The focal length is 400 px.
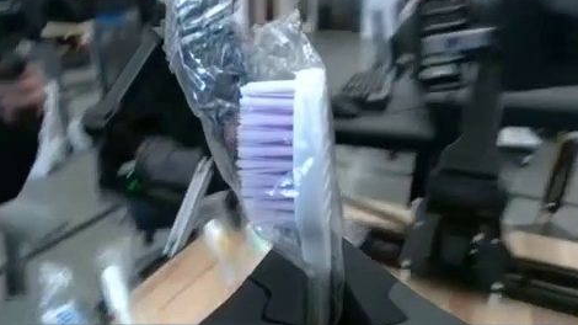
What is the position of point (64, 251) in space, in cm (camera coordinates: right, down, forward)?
(-111.0, 44.1, 190.8)

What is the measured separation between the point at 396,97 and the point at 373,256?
685mm

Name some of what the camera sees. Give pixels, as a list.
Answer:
- clear-wrapped toothbrush (276, 139)

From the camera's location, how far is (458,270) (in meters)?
0.511

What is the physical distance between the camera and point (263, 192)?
8.2 centimetres

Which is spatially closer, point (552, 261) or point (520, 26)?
point (520, 26)

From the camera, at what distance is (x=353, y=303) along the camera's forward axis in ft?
0.226

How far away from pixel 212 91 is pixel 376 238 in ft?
1.768

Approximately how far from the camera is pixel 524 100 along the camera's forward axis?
88.4 cm

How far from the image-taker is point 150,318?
453mm

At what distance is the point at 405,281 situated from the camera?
52.4cm

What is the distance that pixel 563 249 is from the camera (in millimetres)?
604

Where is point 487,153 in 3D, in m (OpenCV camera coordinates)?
(0.232, -0.010, 0.475)

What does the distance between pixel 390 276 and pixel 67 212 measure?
2551mm

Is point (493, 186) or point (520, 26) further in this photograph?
point (493, 186)

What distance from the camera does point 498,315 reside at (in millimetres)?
472

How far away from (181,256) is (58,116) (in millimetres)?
2913

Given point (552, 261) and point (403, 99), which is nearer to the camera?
point (552, 261)
